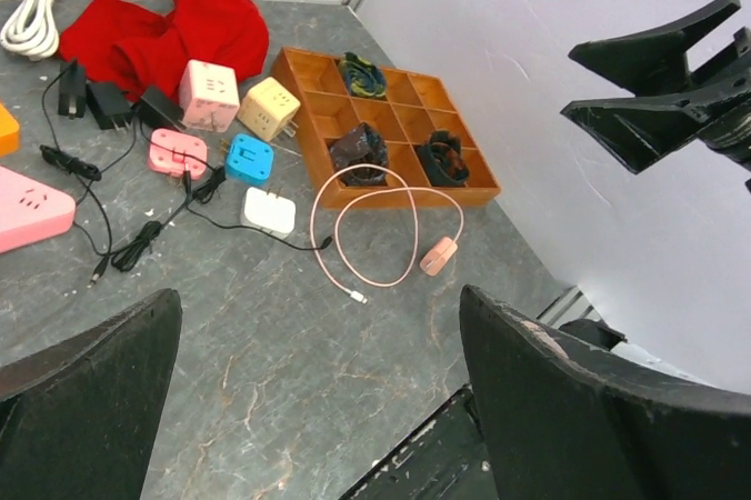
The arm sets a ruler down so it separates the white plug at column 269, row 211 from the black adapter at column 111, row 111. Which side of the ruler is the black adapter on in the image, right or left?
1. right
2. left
2.
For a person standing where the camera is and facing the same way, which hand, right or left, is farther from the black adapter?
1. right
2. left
1.
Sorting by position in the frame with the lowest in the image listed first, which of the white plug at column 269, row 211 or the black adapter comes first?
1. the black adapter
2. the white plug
2.
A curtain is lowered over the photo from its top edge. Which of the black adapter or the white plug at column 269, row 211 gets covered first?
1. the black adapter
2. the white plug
1.
